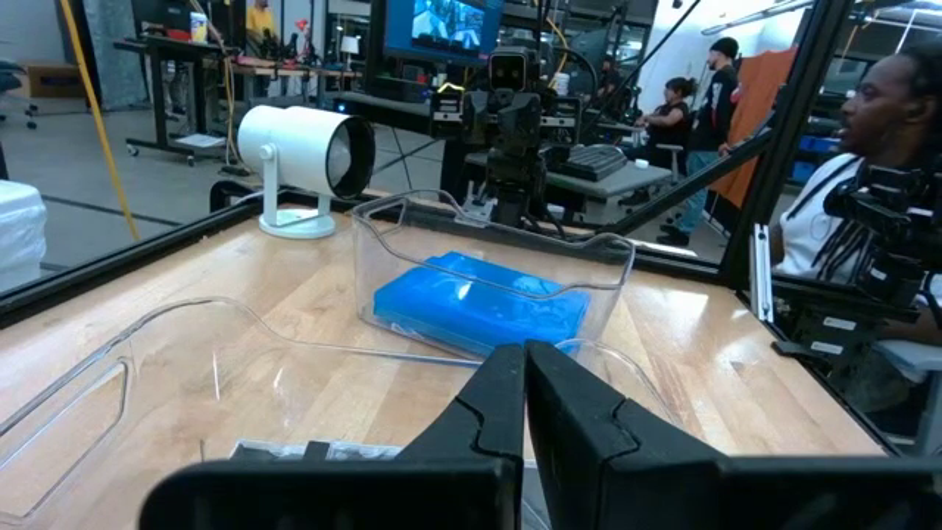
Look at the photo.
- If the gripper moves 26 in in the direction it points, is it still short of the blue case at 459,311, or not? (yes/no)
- No.
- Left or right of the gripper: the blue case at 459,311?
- Left.
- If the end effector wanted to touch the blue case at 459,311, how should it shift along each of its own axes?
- Left 1.0 in, down 5.3 in, forward 12.3 in.
